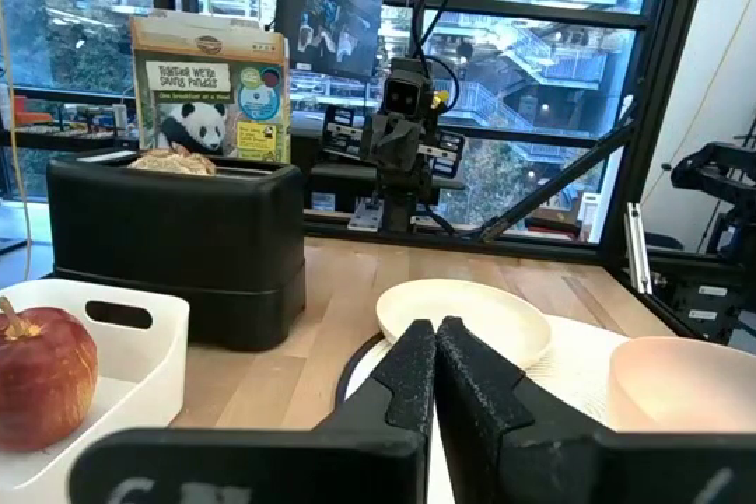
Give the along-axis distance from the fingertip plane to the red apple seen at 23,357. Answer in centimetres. The axial distance from the jaws to the red apple seen at 23,357 is 13.0 cm.
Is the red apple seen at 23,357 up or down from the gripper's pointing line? In the gripper's frame, pointing straight at the red apple seen at 23,357 requires the gripper to move down.
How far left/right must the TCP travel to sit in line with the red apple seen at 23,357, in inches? I need to move sideways to line up with the red apple seen at 23,357, and the move is 8.8 in to the left.
